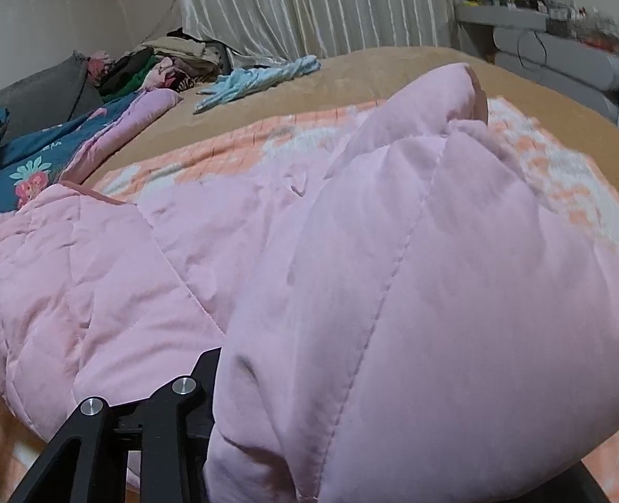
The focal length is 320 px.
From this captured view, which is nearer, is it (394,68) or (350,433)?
(350,433)

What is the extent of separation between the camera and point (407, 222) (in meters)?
0.059

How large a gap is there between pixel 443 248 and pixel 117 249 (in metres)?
0.178

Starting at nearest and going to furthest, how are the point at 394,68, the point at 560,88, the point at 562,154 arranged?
the point at 562,154, the point at 394,68, the point at 560,88

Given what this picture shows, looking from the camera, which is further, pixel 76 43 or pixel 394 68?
pixel 76 43

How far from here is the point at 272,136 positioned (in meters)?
0.579

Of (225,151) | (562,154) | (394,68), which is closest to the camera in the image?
(562,154)

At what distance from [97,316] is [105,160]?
106.4 centimetres

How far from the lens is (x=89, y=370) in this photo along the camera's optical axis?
0.115 m

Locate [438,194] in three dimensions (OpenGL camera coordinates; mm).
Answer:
(25, 11, -58)

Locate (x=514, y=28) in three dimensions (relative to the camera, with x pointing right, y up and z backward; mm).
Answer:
(1267, 1369, -1294)

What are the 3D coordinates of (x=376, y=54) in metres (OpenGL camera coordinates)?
(0.303, 0.894, -1.227)

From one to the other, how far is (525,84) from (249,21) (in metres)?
2.342

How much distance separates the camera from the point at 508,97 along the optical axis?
549mm

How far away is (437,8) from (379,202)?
2932 millimetres

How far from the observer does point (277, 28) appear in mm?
2155

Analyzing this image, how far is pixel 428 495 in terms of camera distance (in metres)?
0.039

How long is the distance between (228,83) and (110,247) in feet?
3.693

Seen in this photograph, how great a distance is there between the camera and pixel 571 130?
38.5 centimetres

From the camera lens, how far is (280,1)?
1984 mm

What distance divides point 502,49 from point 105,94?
271.9 cm

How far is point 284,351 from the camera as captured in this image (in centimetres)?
6.2

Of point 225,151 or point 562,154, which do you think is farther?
point 225,151
